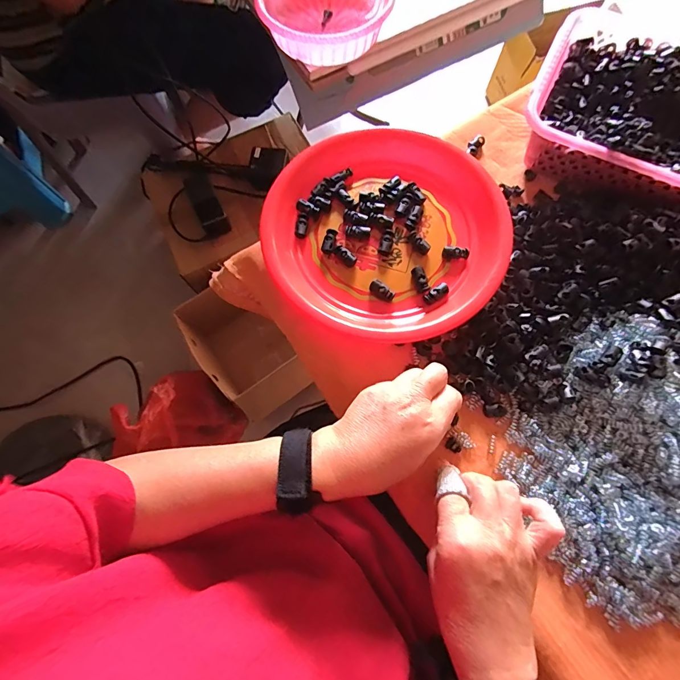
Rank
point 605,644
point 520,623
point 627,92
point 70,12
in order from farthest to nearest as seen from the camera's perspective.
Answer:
1. point 70,12
2. point 627,92
3. point 605,644
4. point 520,623

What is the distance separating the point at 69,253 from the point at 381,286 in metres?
0.984

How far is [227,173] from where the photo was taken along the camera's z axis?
32.81 inches

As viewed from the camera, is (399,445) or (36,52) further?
(36,52)

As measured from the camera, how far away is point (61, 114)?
74.6 centimetres

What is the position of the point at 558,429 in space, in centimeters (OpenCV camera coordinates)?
(21.0, 8.6, 36.4)

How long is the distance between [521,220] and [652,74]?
213 mm

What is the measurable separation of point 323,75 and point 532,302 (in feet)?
1.311

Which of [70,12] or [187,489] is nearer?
[187,489]

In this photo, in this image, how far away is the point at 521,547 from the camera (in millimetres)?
280

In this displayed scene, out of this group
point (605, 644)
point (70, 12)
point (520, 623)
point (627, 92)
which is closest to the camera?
point (520, 623)

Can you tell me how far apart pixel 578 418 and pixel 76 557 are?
1.377 feet

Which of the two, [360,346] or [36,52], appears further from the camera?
[36,52]

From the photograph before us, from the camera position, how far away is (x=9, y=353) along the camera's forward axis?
91.4cm

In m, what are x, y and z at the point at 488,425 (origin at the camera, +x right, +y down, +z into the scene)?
(0.147, 0.085, 0.376)

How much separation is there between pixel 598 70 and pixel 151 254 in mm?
1013

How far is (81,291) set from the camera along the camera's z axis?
3.231 ft

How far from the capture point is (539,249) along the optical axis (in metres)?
0.417

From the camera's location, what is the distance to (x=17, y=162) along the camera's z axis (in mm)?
943

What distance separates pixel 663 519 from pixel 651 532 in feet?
0.052

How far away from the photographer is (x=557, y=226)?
1.357ft

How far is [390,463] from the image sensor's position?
300 millimetres

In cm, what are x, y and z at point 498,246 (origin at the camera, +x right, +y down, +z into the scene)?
(16.6, -9.8, 39.8)
